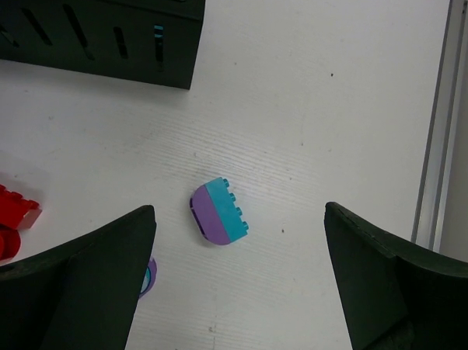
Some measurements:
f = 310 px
Q: how far are the fingertips from the purple-and-teal lego @ (x=218, y=218)?
A: 10.5 inches
B: 18.1 inches
C: 6.1 inches
D: 31.2 inches
Answer: C
How far do I shift left or right to line up with the red lego @ (x=19, y=213)?
A: right: 7.4 inches
B: left: 7.4 inches
Answer: B
Quick one: lateral offset from the jaws to the black container @ (x=127, y=30)?
A: left: 3.5 inches
B: right: 3.5 inches
Answer: A
